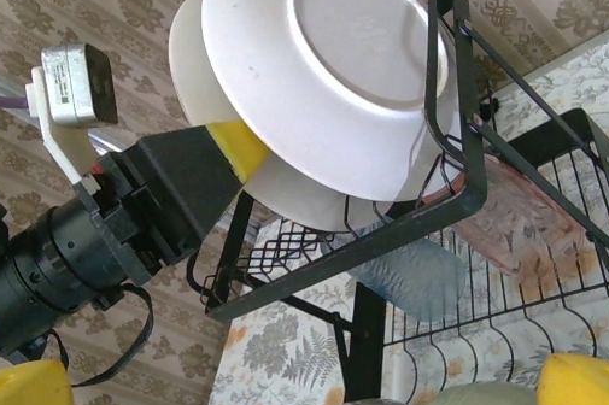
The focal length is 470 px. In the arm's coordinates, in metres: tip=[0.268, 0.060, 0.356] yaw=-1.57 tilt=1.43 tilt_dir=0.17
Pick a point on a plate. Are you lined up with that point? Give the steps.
Plate: at (315, 30)
Going straight down, the gripper lands: below the picture
Gap right in the picture ≈ 0.007 m
Gap up in the picture ≈ 0.212 m
Picture right, in the arm's axes = (cos(yaw), sin(yaw)) = (cos(-1.57), sin(-1.57)) = (0.001, -1.000)
Picture up, in the arm's axes = (-sin(yaw), cos(yaw)) = (1.000, 0.001)
Move = gap right * picture right + gap up * picture up = 0.007 * (0.001, -1.000) + 0.212 * (1.000, 0.001) = (0.212, -0.007) m
New position = tip + move = (0.268, 0.060) + (0.212, -0.007) = (0.480, 0.053) m
Distance to move = sqrt(0.212^2 + (-0.007)^2) = 0.212 m
Lined up (within 0.02 m)? 0.212 >= 0.02, so no
